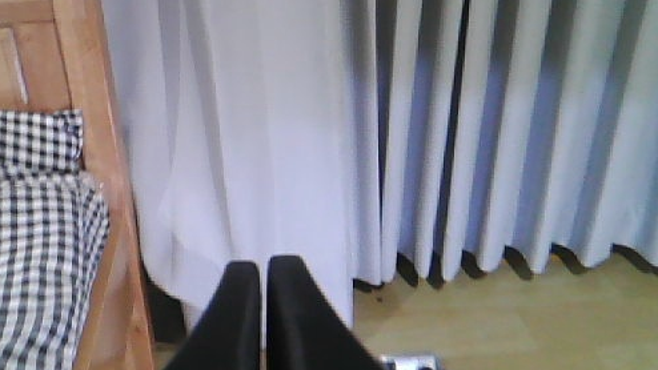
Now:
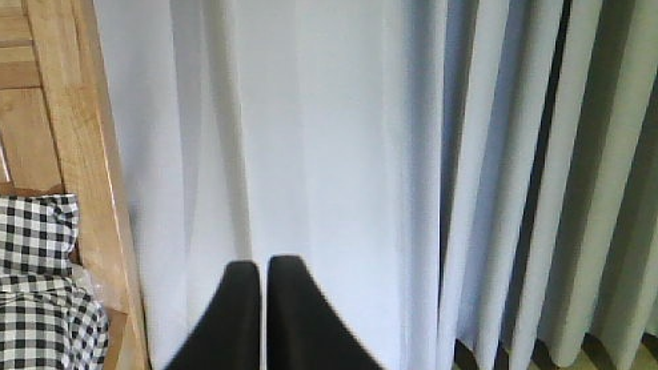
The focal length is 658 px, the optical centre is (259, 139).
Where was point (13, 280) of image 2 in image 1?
[34, 175]
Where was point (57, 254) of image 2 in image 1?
[67, 158]
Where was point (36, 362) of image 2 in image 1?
[59, 220]
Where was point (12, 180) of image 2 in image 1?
[29, 99]
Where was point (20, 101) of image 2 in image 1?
[36, 33]
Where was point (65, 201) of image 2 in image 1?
[73, 116]
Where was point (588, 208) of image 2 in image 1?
[499, 133]
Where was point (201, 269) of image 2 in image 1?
[182, 180]
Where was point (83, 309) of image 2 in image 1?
[89, 198]
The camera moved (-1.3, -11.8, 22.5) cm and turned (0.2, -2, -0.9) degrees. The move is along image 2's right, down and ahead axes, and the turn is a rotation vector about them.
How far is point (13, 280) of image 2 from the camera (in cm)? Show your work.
In image 1: (34, 175)
Lens distortion: small
Without the rotation = (34, 175) rotated by (-0.2, 2, 0.9) degrees = (59, 174)
Parallax in y = 174 - 280 = -106 px
Pixels from centre = 174 - 139 = 35 px
Depth = (focal length * move down - pixels from centre * move ahead) / parallax = (658 * (-11.8) - 35 * 22.5) / (-106) = (-7764.4 - 787.5) / (-106) = -8551.9 / (-106) = 80.7 cm
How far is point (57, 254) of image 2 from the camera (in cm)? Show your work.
In image 1: (67, 158)
Lens distortion: small
Without the rotation = (67, 158) rotated by (-0.2, 2, 0.9) degrees = (91, 157)
Parallax in y = 157 - 254 = -97 px
Pixels from centre = 157 - 139 = 18 px
Depth = (focal length * move down - pixels from centre * move ahead) / parallax = (658 * (-11.8) - 18 * 22.5) / (-97) = (-7764.4 - 405) / (-97) = -8169.4 / (-97) = 84.2 cm
